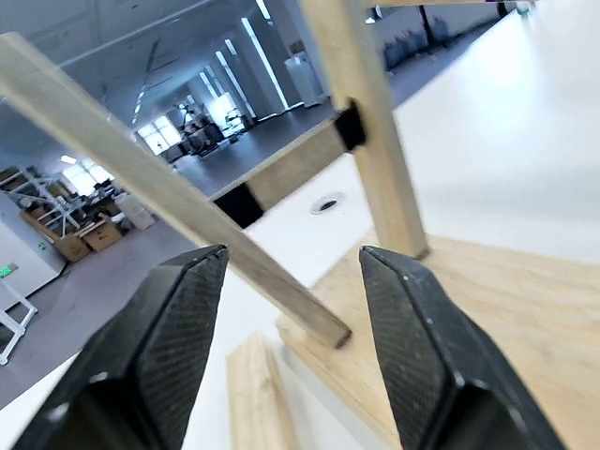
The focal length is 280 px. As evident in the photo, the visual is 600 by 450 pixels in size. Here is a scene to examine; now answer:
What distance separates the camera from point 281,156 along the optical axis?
0.165 metres

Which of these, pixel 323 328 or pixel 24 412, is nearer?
pixel 323 328

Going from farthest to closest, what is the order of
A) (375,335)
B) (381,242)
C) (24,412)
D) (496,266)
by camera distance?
1. (24,412)
2. (381,242)
3. (496,266)
4. (375,335)

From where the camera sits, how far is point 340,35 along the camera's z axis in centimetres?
17.4

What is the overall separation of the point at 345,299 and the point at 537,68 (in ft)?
1.797

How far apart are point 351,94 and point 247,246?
0.124m

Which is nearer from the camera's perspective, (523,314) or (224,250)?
(224,250)

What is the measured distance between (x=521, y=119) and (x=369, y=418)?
0.409 m

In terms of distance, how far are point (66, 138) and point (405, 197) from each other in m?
0.192

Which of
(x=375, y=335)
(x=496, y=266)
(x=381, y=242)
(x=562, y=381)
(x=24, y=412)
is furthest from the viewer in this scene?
(x=24, y=412)

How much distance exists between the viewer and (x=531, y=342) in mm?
134

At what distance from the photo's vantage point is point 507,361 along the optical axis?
5.3 cm

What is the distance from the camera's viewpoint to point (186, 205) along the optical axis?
13.2 centimetres

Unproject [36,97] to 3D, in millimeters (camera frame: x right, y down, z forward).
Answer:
(-100, -54, 106)

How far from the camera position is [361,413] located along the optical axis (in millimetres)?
155

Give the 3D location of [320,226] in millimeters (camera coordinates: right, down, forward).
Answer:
(28, -18, 386)

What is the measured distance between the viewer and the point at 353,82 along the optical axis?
18.3cm

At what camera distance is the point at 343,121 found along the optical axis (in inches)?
7.21

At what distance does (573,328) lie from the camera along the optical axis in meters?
0.130

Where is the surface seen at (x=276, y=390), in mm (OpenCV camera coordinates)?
(-16, 101, 189)

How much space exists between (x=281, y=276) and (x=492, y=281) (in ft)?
0.414

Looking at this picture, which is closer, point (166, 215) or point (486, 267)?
point (166, 215)
